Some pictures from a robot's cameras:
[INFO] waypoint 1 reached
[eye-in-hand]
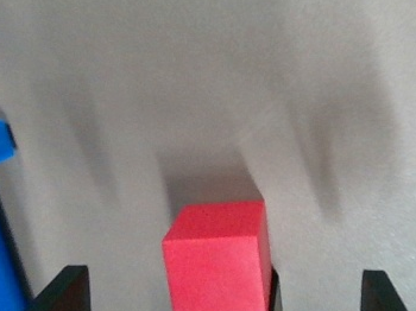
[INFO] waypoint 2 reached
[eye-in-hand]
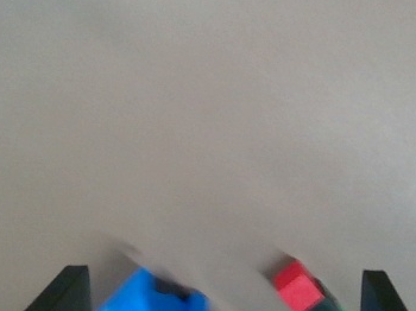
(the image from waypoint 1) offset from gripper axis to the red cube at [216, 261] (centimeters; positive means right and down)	(-0.3, -1.6)
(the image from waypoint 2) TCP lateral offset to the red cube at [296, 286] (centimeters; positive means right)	5.1
